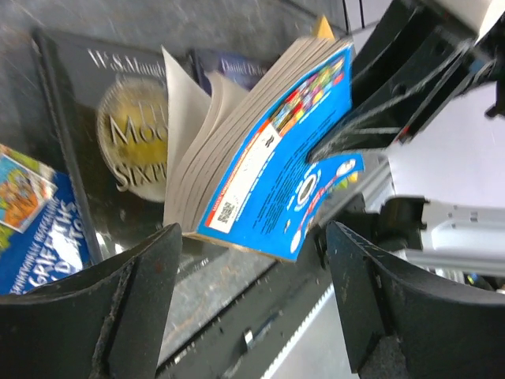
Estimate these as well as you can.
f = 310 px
The yellow book near (321, 31) and the black-and-gold book near (106, 88), which one is more close to the robot fingers?
[A] the black-and-gold book [B] the yellow book
A
Relative to my fingertips, how far to the side is the blue cover near (267, 199)?
9 millimeters to the right
Robot, how far forward along the gripper's pointing direction is the blue cover near (267, 199) from your fingertips?
[A] 91 millimeters [B] 17 millimeters [C] 30 millimeters [D] 52 millimeters
D
